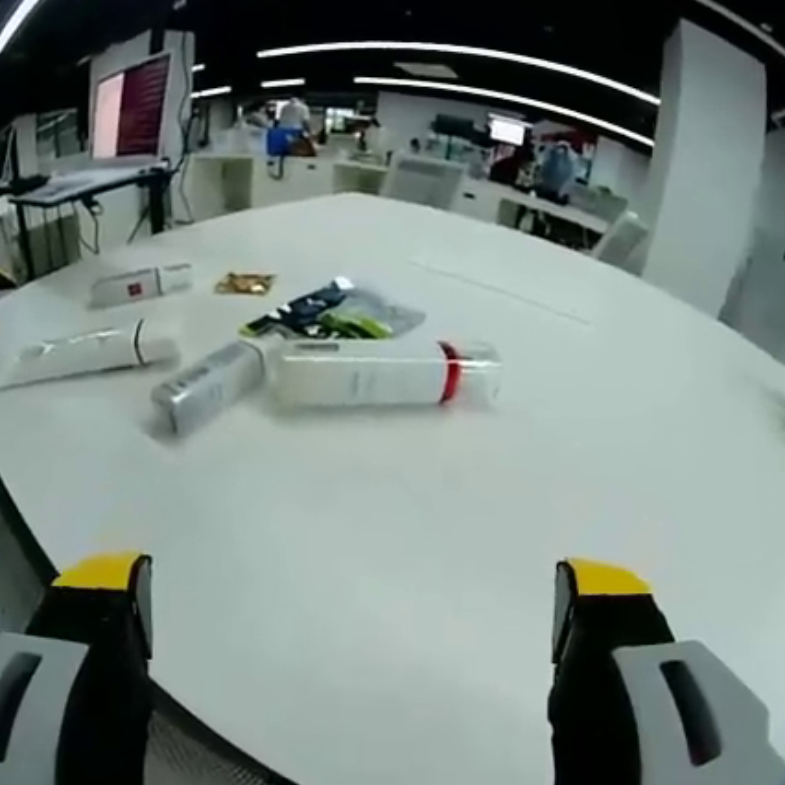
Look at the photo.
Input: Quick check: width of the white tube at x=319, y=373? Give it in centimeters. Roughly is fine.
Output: Around 4cm.
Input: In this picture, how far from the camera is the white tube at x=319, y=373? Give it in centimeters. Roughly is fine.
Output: Around 26cm.
